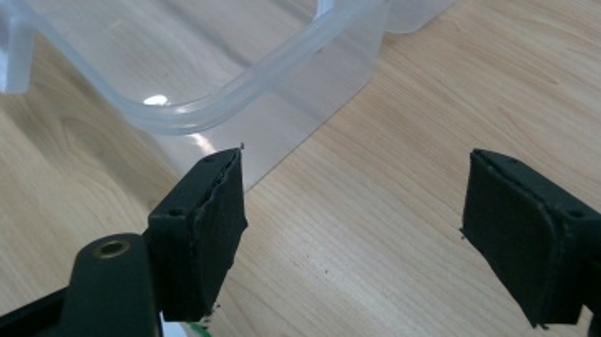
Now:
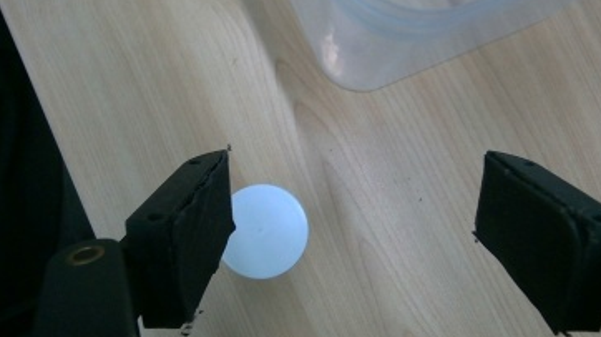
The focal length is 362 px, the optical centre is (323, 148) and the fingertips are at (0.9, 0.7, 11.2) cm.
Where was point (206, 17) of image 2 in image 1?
[73, 191]
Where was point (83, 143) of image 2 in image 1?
out of view
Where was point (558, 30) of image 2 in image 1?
[382, 86]
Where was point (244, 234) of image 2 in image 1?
out of view
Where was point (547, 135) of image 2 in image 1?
[413, 166]
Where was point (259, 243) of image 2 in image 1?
out of view
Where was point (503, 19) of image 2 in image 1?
[327, 90]
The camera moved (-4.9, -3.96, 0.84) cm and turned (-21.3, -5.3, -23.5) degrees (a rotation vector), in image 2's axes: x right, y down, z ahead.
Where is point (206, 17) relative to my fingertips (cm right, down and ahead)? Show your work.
Same point in image 1: (73, 191)
Lens distortion: small
With the camera's turn undone = (73, 191) rotated by (21.3, 5.3, 23.5) degrees = (134, -41)
Disparity in x = 134 − 206 = -72 px
Pixels from centre = 134 − 323 = -189 px
Depth = (focal length × move right − pixels from centre × move ahead) / disparity = (362 × (-4.9) − (-189) × 0.84) / (-72) = (-1773.8 − (-158.76)) / (-72) = -1615.04 / (-72) = 22.4 cm
Right of the camera = (x − centre x) × depth / focal length = (206 − 323) × 22.4 / 362 = -7.2 cm
Down from the camera = (y − centre y) × depth / focal length = (17 − 148) × 22.4 / 362 = -8.1 cm
From the fingertips = (right, down, depth) − fingertips = (-7.2, -8.1, 22.4) − (0.9, 0.7, 11.2) = (-8.1, -8.8, 11.2) cm
Is that point where the fingertips would close? no
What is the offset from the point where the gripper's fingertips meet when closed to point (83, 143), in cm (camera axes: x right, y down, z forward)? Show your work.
Same point in image 1: out of view, so can't triangulate
Estimated depth ≈ 20.6 cm
Right of the camera = (x − centre x) × depth / focal length = (83 − 323) × 20.6 / 362 = -13.7 cm
Down from the camera = (y − centre y) × depth / focal length = (143 − 148) × 20.6 / 362 = -0.3 cm
From the fingertips = (right, down, depth) − fingertips = (-13.7, -0.3, 20.6) − (0.9, 0.7, 11.2) = (-14.6, -1.0, 9.4) cm
Is that point where the fingertips would close? no
